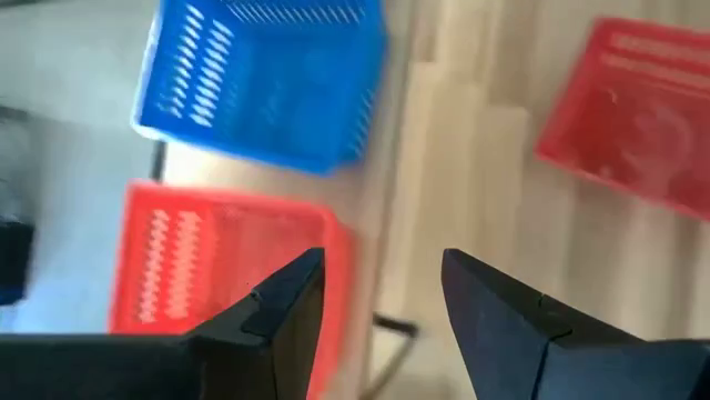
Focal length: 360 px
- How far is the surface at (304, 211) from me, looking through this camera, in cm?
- 19cm
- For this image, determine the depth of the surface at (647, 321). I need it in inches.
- 11in
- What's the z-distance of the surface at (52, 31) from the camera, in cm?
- 220cm
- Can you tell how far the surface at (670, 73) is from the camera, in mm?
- 285mm
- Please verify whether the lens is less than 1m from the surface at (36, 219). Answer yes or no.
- no
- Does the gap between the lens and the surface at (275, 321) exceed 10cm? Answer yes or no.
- no
